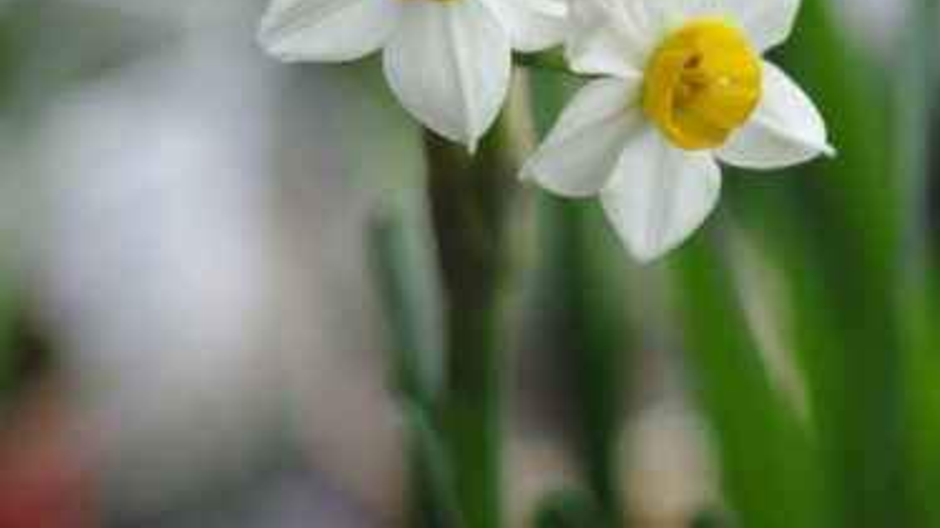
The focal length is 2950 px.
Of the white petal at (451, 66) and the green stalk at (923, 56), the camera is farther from the green stalk.
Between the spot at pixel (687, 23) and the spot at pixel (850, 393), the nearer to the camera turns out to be the spot at pixel (687, 23).
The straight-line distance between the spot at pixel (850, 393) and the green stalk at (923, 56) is 2.0 inches.
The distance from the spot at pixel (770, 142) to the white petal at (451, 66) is 1.3 inches.
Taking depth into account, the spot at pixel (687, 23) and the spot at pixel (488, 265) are 2.0 inches apart.
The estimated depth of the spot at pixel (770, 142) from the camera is 11.1 inches.
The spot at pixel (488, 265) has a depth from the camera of 12.4 inches.
